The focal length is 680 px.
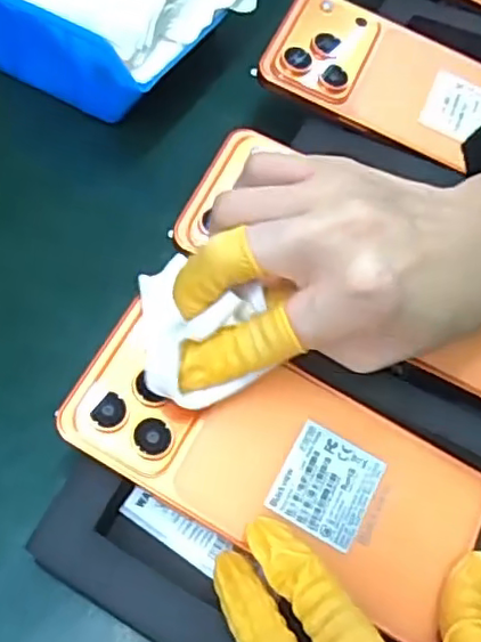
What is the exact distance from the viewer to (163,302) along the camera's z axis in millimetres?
283

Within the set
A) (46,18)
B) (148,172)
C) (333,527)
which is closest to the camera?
(333,527)

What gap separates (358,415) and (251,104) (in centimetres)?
21.0

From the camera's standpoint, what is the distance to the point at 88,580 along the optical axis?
0.246 meters

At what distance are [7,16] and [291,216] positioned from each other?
0.734ft

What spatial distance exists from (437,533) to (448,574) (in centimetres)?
1.5

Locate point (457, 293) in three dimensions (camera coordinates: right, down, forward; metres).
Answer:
(0.076, -0.010, 0.253)

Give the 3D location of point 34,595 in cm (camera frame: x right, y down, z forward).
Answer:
(-8.4, 11.2, 26.6)

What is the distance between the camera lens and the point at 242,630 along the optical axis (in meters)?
0.228

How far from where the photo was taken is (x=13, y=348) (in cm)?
31.7

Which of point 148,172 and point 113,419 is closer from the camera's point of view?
point 113,419

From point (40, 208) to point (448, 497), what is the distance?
0.241 m

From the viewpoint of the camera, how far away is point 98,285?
0.337m

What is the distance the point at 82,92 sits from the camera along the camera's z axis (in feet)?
1.230

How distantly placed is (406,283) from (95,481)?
0.139 meters

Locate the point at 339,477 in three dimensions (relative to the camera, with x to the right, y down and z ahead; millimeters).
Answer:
(37, 61, 272)

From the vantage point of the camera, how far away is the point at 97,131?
1.267 feet

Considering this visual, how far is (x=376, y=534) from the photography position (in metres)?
0.267

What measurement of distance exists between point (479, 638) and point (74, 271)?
9.17 inches

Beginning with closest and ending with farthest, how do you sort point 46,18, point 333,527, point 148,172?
point 333,527 → point 46,18 → point 148,172

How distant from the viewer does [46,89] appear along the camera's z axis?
392mm

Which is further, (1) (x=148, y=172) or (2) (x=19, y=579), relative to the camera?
(1) (x=148, y=172)

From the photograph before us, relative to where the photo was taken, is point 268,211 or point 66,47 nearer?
point 268,211
